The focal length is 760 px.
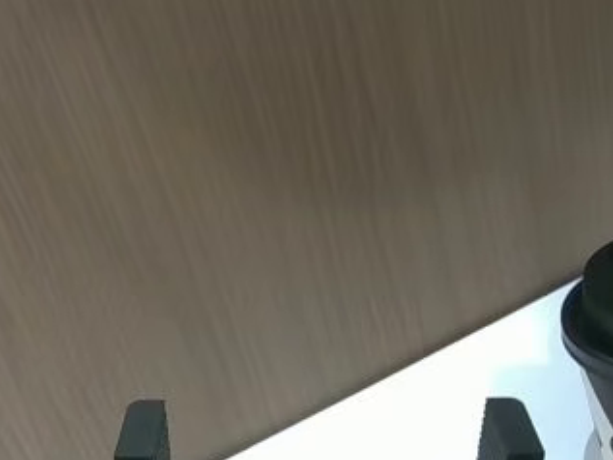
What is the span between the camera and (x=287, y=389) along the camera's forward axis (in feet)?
1.39

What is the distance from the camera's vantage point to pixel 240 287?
396 mm

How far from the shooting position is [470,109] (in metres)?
0.43

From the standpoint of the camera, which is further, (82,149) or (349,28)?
(349,28)

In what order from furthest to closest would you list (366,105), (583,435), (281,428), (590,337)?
(281,428) > (366,105) > (583,435) > (590,337)

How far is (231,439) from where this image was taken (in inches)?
16.41

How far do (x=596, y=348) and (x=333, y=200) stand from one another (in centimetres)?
17.7

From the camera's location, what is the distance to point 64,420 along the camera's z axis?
14.64 inches

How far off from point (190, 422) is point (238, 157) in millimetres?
144

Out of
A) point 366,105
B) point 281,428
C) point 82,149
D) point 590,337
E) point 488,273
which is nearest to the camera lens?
point 590,337

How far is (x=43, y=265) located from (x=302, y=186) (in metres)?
0.14

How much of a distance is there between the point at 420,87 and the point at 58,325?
223mm

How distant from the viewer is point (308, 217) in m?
0.40

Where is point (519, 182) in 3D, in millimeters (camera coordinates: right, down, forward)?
(128, -28, 461)

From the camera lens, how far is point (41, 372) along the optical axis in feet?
1.18

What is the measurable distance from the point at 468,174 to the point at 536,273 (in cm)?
9.0

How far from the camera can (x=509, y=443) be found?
16.3cm

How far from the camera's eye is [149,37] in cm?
34.4

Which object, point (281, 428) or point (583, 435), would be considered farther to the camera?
point (281, 428)

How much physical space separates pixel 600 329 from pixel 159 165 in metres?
0.21

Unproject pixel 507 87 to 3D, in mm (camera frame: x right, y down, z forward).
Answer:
(114, -80, 438)

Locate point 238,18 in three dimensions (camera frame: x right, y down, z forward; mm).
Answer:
(-32, -98, 360)

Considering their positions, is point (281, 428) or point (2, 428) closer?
point (2, 428)
